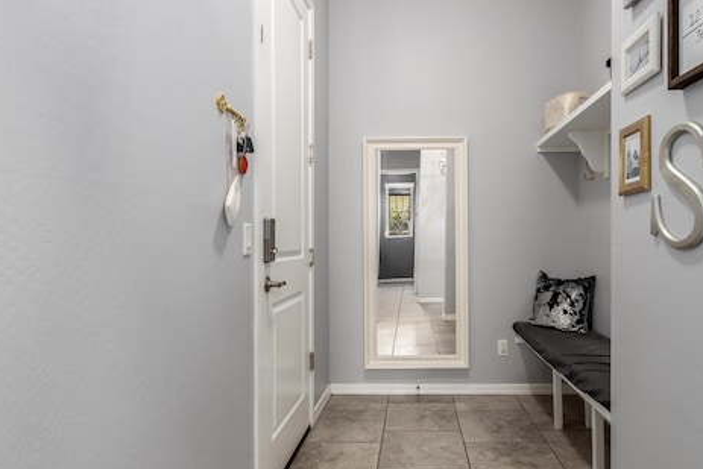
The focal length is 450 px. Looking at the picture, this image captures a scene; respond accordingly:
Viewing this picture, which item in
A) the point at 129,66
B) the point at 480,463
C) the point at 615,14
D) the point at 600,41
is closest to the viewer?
the point at 129,66

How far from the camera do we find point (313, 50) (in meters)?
2.68

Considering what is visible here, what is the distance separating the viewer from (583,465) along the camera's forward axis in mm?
2002

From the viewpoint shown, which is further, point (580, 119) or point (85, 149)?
point (580, 119)

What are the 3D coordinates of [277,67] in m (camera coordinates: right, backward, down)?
(-0.32, -2.03, -0.73)

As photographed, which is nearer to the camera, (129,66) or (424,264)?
(129,66)

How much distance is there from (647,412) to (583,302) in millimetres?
1572

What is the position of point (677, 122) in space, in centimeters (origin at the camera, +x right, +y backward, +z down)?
(81, -102, -28)

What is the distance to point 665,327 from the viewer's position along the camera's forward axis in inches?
41.7

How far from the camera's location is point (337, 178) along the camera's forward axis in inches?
125

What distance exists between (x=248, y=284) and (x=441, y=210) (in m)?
1.77

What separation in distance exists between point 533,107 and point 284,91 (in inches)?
70.6

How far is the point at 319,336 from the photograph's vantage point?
2857 mm

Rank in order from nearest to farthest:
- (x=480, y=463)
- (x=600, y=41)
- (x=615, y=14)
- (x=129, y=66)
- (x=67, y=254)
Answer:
(x=67, y=254) < (x=129, y=66) < (x=615, y=14) < (x=480, y=463) < (x=600, y=41)

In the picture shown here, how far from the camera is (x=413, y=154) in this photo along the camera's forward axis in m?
3.13

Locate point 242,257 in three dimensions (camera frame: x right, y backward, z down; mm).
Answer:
(-378, -1650, 82)

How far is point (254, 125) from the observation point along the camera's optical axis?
5.74 feet

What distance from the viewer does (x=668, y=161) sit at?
1.03 meters

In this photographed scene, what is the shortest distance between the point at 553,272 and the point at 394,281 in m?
1.11

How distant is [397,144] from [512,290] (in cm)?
129

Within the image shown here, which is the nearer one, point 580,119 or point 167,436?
point 167,436

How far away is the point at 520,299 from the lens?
9.79 feet

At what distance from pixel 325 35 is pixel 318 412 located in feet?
7.96
